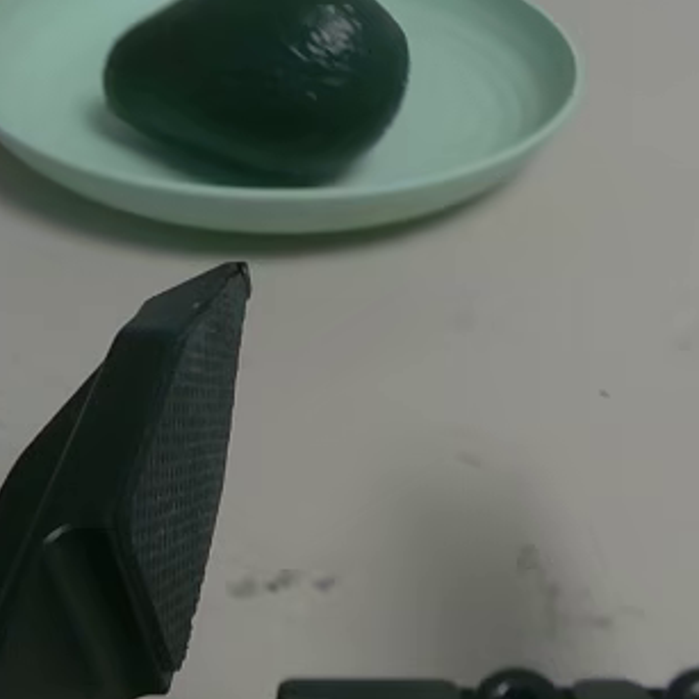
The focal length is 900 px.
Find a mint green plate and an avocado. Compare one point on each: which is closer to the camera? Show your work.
Mint green plate: at (492, 64), depth ≈ 31.6 cm
Avocado: at (269, 76), depth ≈ 22.3 cm
Depths: 22.3 < 31.6
Closer to the camera: avocado
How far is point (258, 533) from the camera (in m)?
0.167
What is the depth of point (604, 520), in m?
0.177
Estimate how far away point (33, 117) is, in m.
0.257
